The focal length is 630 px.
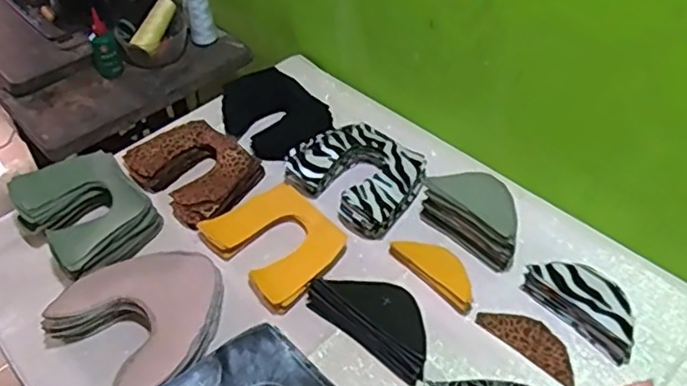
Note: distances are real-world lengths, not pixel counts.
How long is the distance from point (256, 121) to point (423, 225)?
0.969 ft

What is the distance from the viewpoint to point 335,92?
102.0 cm

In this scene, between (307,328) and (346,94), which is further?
(346,94)

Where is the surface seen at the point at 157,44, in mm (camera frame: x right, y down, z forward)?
(-327, -261, 1070)

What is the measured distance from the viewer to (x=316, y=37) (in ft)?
3.408

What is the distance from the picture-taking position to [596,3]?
66.0cm

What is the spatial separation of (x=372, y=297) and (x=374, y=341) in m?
0.047

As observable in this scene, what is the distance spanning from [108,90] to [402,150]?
0.537 meters

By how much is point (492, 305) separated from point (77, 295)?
451mm

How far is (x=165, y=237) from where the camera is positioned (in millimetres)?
806

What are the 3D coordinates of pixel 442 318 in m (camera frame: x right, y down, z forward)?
(0.103, 0.133, 0.703)

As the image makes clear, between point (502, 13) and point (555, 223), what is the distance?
25.9 centimetres

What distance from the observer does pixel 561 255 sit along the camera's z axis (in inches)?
29.87

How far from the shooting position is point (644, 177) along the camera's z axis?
0.735 metres

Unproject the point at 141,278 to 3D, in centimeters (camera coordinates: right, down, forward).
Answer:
(-22.6, 9.6, 69.4)

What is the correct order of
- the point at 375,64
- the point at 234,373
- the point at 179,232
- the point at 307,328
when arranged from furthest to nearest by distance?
the point at 375,64 → the point at 179,232 → the point at 307,328 → the point at 234,373

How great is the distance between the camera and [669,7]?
24.01 inches

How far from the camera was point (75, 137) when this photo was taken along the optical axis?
963mm

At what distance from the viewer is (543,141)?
2.602 ft

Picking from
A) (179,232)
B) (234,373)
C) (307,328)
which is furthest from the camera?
(179,232)

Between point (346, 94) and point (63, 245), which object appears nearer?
point (63, 245)

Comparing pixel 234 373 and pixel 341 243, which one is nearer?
pixel 234 373

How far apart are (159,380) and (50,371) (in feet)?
0.518
